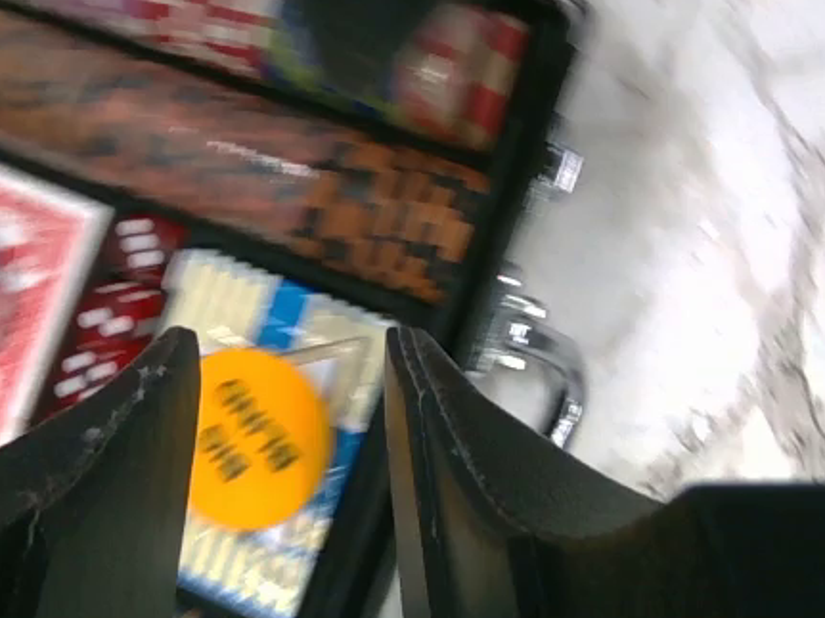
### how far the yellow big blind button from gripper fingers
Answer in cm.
8.1 cm

